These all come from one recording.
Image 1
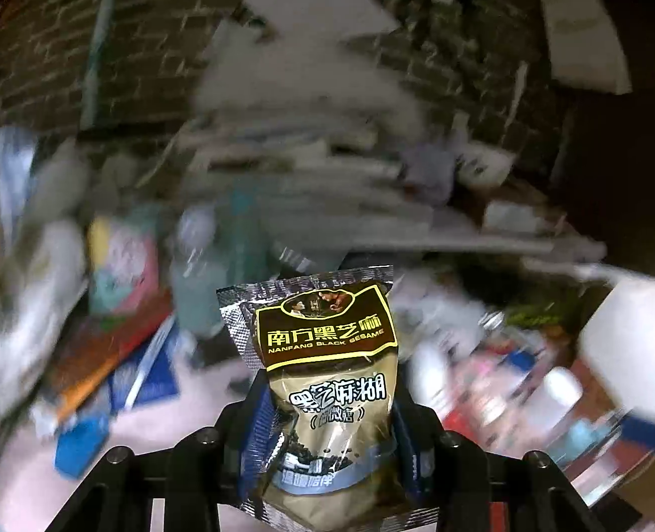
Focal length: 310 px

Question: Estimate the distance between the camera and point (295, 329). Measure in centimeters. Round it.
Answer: Approx. 11cm.

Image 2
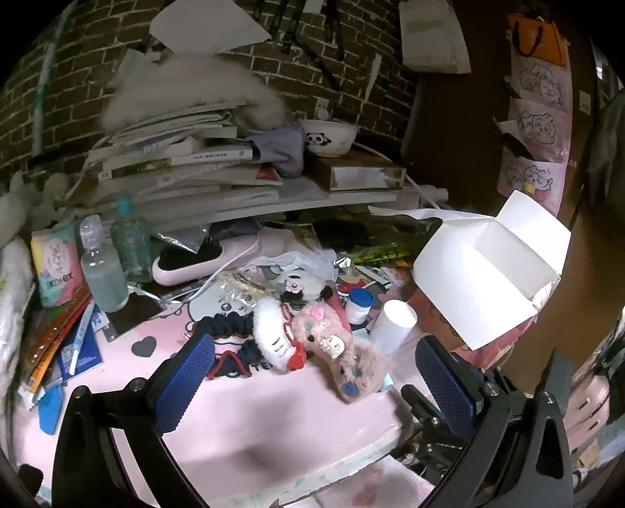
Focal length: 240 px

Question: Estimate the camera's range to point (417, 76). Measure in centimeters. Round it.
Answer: Approx. 63cm.

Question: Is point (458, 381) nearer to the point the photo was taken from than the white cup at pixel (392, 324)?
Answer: Yes.

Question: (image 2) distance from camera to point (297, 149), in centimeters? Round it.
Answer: Approx. 37cm.

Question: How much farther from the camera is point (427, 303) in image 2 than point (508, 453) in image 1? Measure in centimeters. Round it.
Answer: 13cm.

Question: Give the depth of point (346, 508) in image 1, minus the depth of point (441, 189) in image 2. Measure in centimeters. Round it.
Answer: -47cm.

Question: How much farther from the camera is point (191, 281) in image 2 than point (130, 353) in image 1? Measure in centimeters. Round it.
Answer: 7cm.

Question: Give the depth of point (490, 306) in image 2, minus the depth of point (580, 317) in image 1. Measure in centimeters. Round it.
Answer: -16cm.

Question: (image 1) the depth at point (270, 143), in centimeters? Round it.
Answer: Approx. 32cm.

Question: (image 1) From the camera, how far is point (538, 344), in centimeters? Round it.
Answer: Approx. 32cm.

